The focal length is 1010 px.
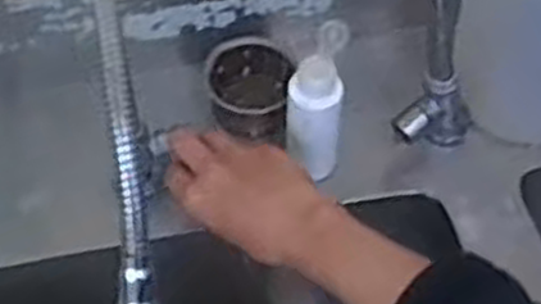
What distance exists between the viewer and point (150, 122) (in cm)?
80.3

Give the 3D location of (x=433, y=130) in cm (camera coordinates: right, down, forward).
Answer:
(13.0, -1.7, 80.2)

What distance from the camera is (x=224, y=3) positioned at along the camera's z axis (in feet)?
2.584

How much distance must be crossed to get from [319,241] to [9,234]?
0.259 metres

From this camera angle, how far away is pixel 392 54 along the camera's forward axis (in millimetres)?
829

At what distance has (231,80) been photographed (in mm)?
841

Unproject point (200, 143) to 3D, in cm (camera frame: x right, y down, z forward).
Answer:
(-4.7, -0.6, 68.4)

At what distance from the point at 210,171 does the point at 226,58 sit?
19.2cm

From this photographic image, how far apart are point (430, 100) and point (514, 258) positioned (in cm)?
13.1

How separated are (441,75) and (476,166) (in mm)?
100

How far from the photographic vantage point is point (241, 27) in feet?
2.714

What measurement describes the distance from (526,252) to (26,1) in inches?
16.17

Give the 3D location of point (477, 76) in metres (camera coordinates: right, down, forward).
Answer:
(0.160, -0.058, 0.779)

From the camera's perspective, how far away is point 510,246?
0.743 m

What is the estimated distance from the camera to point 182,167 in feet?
2.226

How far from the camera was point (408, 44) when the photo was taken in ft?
2.685

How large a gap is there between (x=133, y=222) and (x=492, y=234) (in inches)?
13.36

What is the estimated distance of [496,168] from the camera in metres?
0.787
